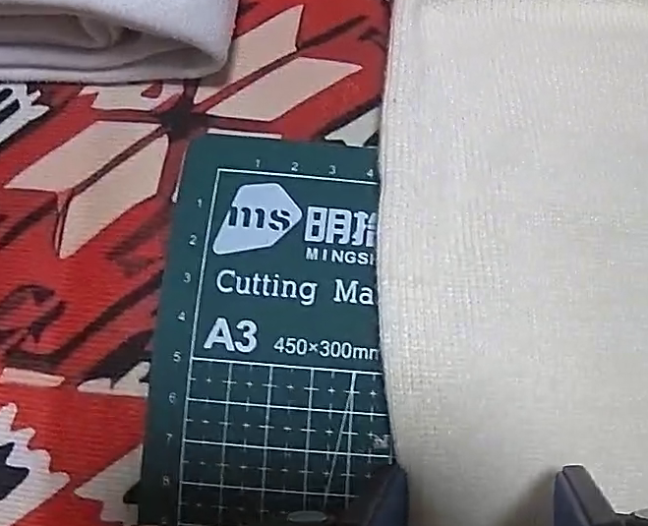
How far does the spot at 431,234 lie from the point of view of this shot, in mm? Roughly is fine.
184 millimetres
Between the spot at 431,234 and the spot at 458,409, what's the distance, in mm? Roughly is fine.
45 millimetres
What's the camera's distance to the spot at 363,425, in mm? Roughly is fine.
173 millimetres
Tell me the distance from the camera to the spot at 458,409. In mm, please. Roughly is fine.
170 millimetres
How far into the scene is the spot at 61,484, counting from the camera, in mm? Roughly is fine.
171 millimetres
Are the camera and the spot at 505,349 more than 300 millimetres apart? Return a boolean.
false
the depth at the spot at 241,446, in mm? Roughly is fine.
172 millimetres
